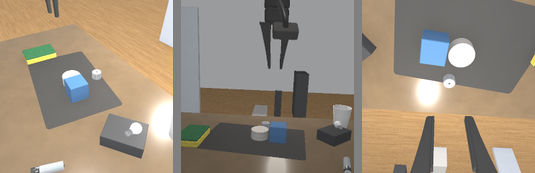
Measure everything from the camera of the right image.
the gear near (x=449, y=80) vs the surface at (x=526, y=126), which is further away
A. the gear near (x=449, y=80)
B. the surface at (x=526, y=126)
B
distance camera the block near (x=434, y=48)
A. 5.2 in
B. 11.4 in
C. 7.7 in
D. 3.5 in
B
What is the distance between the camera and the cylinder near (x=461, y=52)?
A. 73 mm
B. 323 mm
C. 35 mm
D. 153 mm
B
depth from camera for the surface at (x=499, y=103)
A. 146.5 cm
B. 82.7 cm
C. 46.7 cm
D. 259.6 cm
C
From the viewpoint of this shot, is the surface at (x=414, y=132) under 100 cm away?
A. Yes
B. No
B
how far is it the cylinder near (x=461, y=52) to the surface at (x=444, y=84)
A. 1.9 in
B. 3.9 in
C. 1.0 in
B
